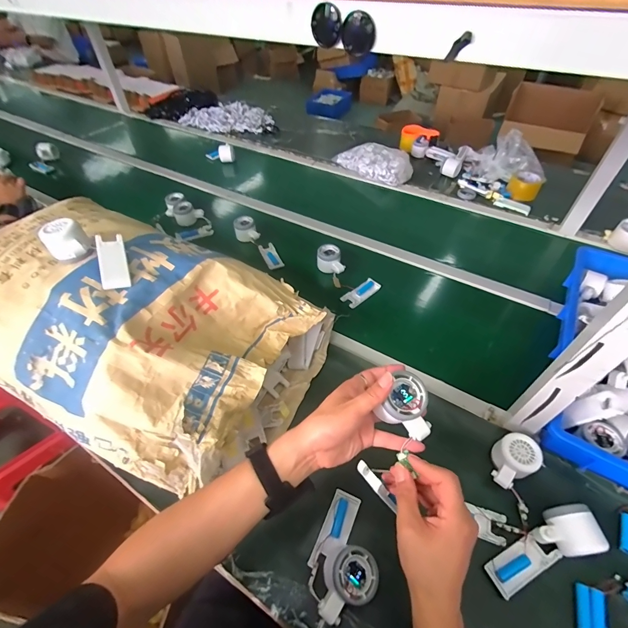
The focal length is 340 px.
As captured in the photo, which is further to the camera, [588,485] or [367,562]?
[588,485]

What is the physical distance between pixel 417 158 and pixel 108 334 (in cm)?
132.7

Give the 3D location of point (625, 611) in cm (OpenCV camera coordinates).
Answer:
(40.1, 38.3, 43.2)

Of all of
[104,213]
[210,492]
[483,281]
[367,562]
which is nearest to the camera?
[210,492]

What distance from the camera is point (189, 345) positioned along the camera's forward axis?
54.5 centimetres

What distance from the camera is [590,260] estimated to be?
0.787m

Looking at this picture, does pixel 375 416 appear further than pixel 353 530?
No

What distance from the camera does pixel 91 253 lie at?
568 mm

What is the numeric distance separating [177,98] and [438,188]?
1566 mm

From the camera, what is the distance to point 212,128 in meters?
1.614

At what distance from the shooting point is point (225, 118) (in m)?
1.653

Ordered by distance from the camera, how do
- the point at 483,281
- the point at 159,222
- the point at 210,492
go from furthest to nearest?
the point at 159,222
the point at 483,281
the point at 210,492

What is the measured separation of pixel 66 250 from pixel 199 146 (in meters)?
1.157

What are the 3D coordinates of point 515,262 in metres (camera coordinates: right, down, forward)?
(0.707, -0.181, 1.179)

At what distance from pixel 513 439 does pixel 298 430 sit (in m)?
0.361

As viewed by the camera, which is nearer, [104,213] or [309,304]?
[309,304]

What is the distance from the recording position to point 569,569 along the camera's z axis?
18.08 inches

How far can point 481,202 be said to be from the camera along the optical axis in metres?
1.150

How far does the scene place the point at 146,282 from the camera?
0.542 metres

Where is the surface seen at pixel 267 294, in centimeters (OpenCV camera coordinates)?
(-8.3, -3.4, 60.0)

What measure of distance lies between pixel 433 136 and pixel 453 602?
1507 millimetres

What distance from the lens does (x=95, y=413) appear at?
1.502 feet

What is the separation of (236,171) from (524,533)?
1442 millimetres
